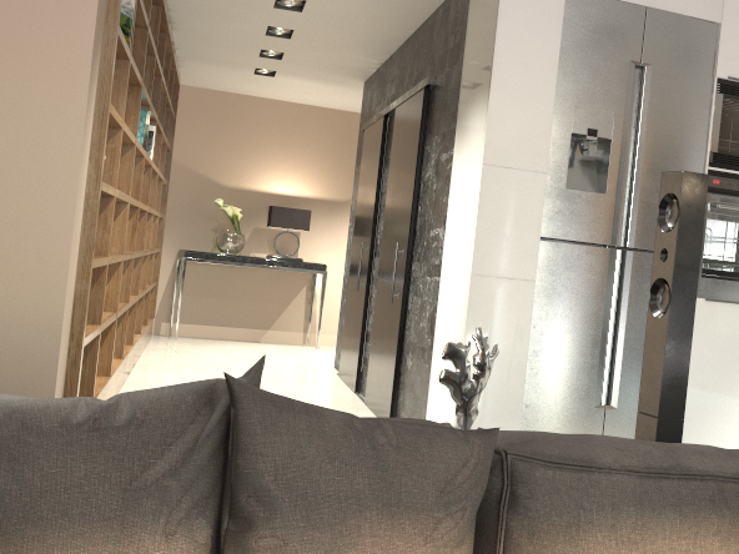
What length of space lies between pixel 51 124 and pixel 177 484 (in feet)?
8.86

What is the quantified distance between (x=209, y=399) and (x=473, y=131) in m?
3.69

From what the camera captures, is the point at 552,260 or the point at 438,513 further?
the point at 552,260

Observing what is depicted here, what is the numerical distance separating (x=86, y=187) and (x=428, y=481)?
9.71 ft

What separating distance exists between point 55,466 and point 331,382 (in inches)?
273

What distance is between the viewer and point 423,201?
20.6 ft

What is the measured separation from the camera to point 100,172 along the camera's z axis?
4.35 meters

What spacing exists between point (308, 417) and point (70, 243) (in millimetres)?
2626

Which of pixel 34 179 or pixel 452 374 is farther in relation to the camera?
pixel 34 179

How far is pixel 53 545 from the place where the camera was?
1.58 metres

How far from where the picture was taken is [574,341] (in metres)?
5.17

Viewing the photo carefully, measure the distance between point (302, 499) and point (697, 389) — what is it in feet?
13.7

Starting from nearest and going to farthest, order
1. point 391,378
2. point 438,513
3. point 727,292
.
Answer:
point 438,513, point 727,292, point 391,378

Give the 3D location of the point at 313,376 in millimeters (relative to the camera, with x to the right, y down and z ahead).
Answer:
(-430, 785, 8838)

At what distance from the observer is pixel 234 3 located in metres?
7.07

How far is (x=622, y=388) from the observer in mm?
5257

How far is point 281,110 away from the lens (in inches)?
452

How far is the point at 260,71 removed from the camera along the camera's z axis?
9.82 meters

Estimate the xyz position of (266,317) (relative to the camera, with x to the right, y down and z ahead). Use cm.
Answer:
(-105, 42, 1155)

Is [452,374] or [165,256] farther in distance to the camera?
[165,256]

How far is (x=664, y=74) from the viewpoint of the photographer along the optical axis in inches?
207

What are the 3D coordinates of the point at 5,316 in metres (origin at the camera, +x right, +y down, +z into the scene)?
(-1.27, 0.14, 4.05)

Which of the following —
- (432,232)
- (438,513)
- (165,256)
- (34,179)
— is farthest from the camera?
(165,256)
